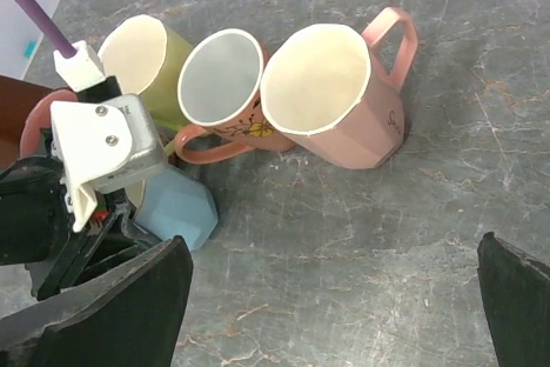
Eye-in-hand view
Q1. Sweeping your eyes across from the right edge, would the yellow cup @ (145, 51) be seen after or before the midpoint?
A: after B: before
A1. A

Q2. If the yellow cup @ (145, 51) were moved to the opposite side of the gripper, would it then be to the left of the gripper from the camera's view?
A: no B: yes
A2. A

